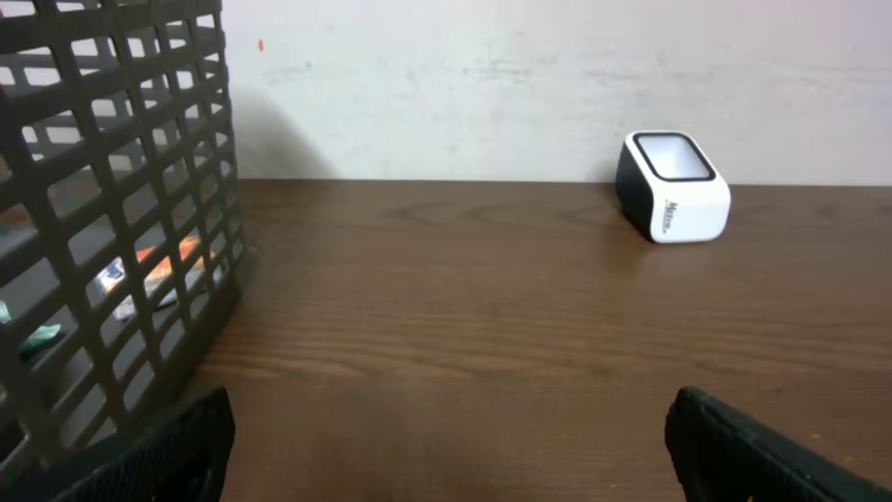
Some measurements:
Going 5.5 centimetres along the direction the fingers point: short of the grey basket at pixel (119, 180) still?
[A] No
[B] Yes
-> B
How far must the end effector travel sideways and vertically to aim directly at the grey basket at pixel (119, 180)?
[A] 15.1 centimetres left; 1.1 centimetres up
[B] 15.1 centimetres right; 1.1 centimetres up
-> A
